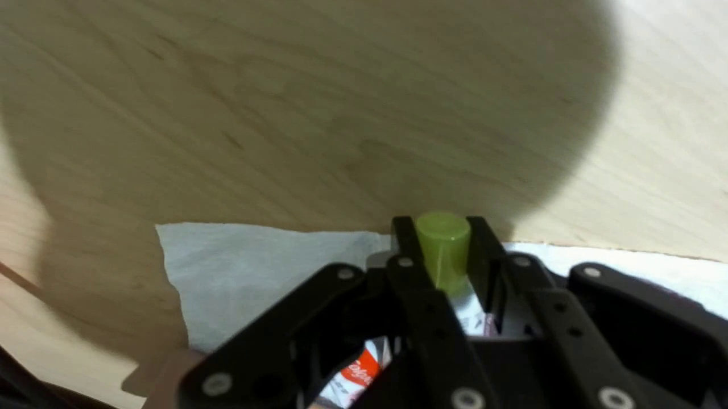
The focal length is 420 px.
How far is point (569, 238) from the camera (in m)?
0.18
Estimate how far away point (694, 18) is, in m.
0.14
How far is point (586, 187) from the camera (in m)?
0.17
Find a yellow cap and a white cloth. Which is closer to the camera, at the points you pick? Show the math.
Yellow cap: pixel (443, 228), depth ≈ 15.5 cm
White cloth: pixel (236, 264), depth ≈ 19.7 cm
Comparison: 15.5 < 19.7
Closer: yellow cap
